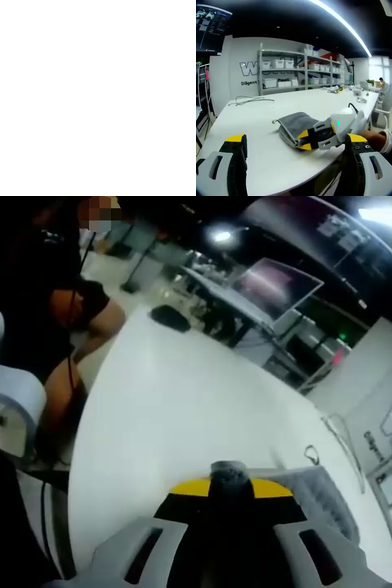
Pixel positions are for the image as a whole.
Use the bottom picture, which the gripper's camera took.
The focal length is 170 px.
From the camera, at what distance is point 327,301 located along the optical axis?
2.823 metres

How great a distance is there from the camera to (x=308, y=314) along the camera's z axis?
327.1cm

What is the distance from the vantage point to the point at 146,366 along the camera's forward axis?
21.9cm

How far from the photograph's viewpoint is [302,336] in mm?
3344

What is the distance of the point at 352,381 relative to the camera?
174.8 cm

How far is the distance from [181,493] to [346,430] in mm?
2812

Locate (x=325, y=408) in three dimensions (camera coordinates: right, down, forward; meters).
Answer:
(1.909, 0.225, 2.054)

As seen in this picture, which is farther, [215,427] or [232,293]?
[232,293]

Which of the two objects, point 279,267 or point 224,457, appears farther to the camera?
point 279,267

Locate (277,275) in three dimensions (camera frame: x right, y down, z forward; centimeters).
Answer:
(27.5, -43.8, 48.1)

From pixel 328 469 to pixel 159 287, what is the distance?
393.6 centimetres

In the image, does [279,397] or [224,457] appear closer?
[224,457]

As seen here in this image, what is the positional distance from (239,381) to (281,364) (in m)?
2.079

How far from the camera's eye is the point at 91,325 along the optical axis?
570 millimetres

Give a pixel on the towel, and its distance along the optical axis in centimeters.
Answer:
[321, 500], 12.2 centimeters

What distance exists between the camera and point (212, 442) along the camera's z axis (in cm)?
18.6

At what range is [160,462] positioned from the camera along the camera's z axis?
0.135 metres

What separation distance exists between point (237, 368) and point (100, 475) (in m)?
0.391

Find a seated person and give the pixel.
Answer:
(76, 318)
